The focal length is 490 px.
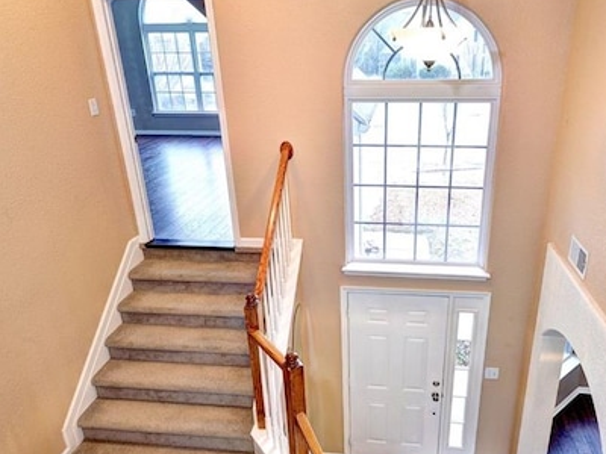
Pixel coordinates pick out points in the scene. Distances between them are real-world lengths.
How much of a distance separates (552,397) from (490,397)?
705mm

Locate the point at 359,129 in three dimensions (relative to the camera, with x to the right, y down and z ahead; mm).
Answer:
(480, -807, 4022)

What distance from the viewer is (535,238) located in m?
3.90

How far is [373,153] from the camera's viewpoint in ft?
13.4

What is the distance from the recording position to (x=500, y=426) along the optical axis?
4.60 m

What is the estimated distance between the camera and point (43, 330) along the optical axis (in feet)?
11.3

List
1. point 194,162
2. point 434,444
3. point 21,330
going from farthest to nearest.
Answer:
point 194,162, point 434,444, point 21,330

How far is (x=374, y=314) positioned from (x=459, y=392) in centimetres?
121

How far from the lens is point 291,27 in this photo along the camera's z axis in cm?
373

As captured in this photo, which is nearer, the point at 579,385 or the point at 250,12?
the point at 250,12

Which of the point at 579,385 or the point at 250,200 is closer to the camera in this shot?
the point at 250,200

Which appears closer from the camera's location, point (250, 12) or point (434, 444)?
point (250, 12)

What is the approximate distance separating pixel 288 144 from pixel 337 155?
1.31 feet

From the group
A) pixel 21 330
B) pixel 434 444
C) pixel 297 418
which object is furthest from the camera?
pixel 434 444

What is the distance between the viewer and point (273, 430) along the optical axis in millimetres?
3165

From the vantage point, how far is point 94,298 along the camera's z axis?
3987 mm

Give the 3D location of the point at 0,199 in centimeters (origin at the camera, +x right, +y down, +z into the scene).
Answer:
(-175, -16, 312)

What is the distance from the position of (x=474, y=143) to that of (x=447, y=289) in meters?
1.32

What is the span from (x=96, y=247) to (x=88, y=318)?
21.4 inches

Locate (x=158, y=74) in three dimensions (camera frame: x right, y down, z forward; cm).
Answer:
(-243, -260, 878)

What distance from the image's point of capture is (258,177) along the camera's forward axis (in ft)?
13.8

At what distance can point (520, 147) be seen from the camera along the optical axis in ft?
12.1

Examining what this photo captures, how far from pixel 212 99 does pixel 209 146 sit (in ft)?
3.42
